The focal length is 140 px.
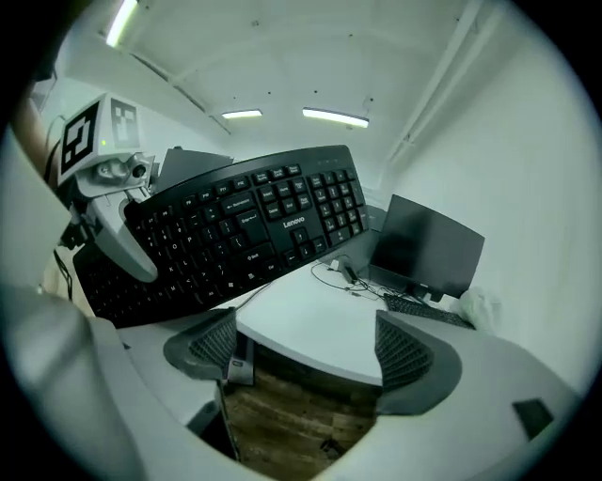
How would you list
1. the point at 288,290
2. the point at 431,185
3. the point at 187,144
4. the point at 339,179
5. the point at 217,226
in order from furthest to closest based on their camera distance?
the point at 187,144 > the point at 431,185 > the point at 288,290 > the point at 339,179 > the point at 217,226

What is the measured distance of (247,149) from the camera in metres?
3.52

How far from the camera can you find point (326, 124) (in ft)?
9.26

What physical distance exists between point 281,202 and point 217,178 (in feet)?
0.24

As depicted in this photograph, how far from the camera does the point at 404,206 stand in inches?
22.63

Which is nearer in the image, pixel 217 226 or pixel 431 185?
pixel 217 226

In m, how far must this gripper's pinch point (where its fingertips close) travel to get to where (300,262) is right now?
0.07

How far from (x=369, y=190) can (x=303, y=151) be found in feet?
11.01

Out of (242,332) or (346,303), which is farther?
(346,303)

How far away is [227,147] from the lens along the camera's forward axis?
3646mm

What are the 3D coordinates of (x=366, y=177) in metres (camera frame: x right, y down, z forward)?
(1.457, -1.453, 2.945)

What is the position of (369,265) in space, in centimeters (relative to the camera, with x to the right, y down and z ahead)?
(31.7, 12.1, 63.8)

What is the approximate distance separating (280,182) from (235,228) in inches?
2.83

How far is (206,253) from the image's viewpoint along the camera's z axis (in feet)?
0.43

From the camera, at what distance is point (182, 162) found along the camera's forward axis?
68.1cm

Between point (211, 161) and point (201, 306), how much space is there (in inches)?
39.06

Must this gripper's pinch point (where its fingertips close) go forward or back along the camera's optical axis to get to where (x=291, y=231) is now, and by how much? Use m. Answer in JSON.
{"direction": "forward", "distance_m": 0.056}

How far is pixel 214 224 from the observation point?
0.13 metres

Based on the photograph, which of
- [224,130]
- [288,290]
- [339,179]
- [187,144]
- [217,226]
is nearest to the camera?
[217,226]

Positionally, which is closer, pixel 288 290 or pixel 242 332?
pixel 242 332

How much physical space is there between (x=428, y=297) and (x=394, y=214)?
1.778 feet

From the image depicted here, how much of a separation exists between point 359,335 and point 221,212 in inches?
15.61

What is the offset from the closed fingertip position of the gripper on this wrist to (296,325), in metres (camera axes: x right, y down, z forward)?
(-0.007, 0.143, 0.190)

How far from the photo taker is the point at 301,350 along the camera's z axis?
9.14 inches

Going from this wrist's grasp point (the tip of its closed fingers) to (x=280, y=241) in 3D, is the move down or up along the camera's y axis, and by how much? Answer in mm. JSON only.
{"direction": "up", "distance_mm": 51}

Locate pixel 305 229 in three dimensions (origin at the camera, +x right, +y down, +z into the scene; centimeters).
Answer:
(0.3, -1.3, 16.9)

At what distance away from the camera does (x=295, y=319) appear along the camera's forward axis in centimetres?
31.4
